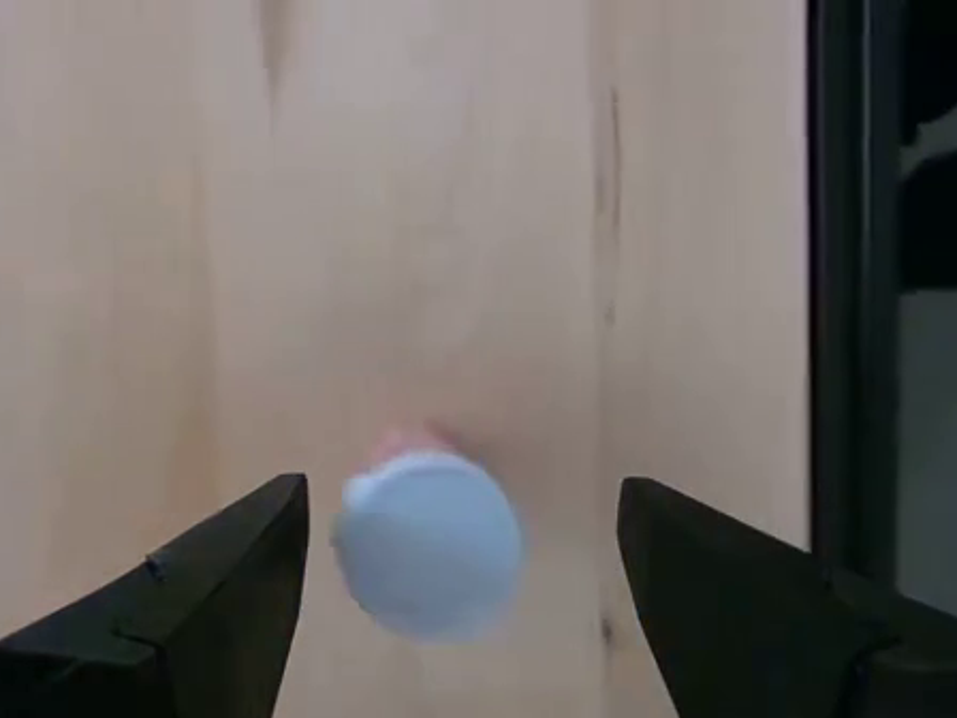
Q: Looking at the white cap, how wide is it?
A: 2.9 centimetres
Q: please estimate depth for the white cap
A: 9.9 centimetres
